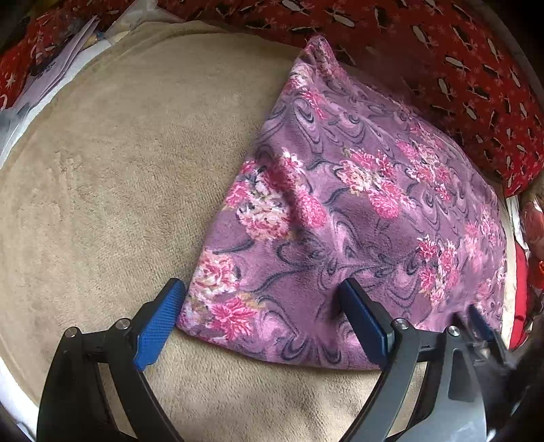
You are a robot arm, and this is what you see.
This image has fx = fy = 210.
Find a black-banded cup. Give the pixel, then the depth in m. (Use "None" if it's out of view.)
None
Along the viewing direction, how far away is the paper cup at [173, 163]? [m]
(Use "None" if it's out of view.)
None
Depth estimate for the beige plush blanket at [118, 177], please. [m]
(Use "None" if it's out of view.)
About 0.140m
